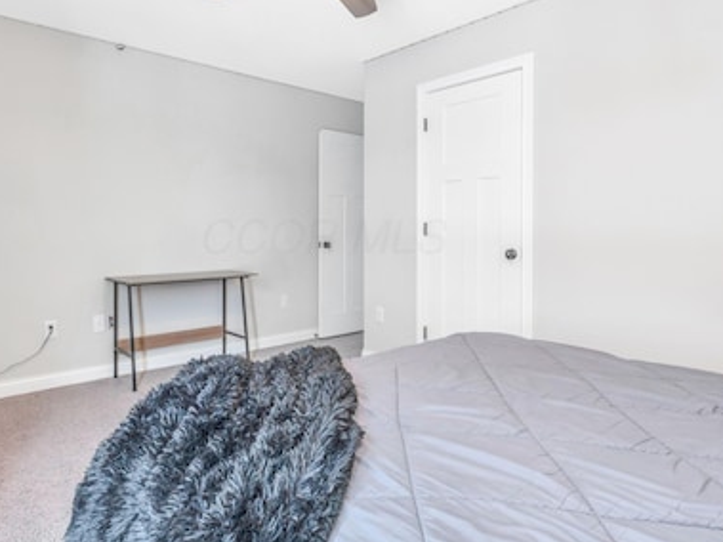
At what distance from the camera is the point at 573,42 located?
2667mm

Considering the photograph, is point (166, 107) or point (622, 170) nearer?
point (622, 170)

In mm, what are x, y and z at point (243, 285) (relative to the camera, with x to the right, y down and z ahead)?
(-926, 101, 3846)

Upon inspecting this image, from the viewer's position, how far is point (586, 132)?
8.74ft

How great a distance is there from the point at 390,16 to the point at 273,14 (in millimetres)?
698

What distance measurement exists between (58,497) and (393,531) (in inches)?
72.5

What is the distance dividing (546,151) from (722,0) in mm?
953

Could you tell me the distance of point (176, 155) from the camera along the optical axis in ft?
11.9

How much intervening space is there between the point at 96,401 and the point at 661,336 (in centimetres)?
305

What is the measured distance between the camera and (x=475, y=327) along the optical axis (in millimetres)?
3217

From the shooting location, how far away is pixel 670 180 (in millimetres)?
2422

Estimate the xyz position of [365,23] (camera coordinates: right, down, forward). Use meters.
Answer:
(0.02, -1.55, 3.06)

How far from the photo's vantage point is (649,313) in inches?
99.3

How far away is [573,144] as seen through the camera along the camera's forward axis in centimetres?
271

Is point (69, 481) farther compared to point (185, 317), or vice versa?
point (185, 317)

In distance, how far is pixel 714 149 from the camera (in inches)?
90.4

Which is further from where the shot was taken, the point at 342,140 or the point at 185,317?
the point at 342,140

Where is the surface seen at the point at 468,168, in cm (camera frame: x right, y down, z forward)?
(66, -65, 319)

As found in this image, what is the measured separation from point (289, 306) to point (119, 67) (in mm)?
2308

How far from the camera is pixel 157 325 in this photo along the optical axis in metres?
3.61

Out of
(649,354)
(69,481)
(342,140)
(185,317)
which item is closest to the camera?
(69,481)

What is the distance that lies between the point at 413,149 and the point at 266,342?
2034 mm

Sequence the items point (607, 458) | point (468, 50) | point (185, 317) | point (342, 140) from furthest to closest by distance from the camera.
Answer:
point (342, 140) > point (185, 317) > point (468, 50) > point (607, 458)
